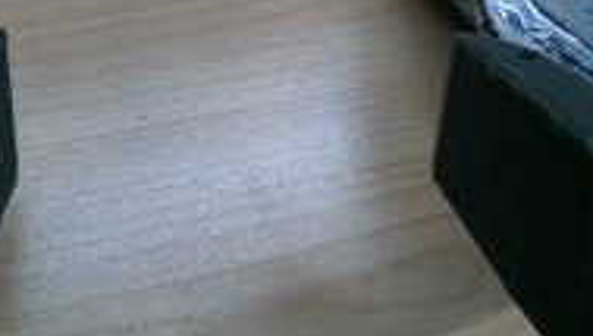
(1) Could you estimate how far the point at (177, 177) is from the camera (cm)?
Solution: 12.8cm
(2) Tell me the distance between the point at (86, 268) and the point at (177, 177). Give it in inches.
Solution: 0.9in
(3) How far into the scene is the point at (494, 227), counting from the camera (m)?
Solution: 0.097m
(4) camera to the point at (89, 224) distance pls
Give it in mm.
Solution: 119mm
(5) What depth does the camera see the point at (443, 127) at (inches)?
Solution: 4.3in
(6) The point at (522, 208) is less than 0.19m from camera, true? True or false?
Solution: true
